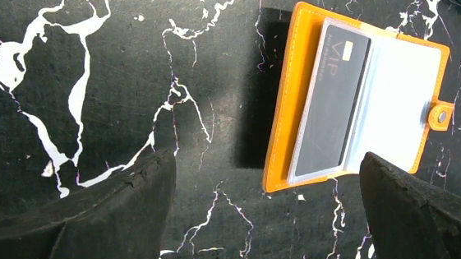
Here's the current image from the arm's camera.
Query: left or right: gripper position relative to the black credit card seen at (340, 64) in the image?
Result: left
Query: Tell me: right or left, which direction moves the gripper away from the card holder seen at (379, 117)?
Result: left
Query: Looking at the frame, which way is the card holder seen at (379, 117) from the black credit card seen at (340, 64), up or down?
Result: down
